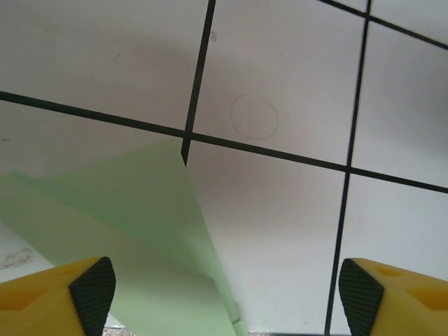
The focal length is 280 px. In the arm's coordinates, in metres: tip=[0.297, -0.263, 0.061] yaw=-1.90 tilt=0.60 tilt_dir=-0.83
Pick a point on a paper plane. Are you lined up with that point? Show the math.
Paper plane: at (132, 231)
Spot straight below the gripper: (194, 240)
Offset right in the image ~ -0.031 m
Offset up in the image ~ 0.006 m
Image right, in the arm's axes = (cos(yaw), sin(yaw)) = (cos(-1.90), sin(-1.90)) = (-0.323, -0.946)
Image up, in the arm's axes = (-sin(yaw), cos(yaw)) = (0.946, -0.323)
Move = offset right * image right + offset up * image up = -0.031 * (-0.323, -0.946) + 0.006 * (0.946, -0.323) = (0.016, 0.027) m
Goal = tip + move = (0.297, -0.263) + (0.016, 0.027) = (0.313, -0.236) m
Length of the move = sqrt(0.016**2 + 0.027**2) = 0.031 m
Lined up (within 0.02 m)? 0.031 >= 0.02, so no
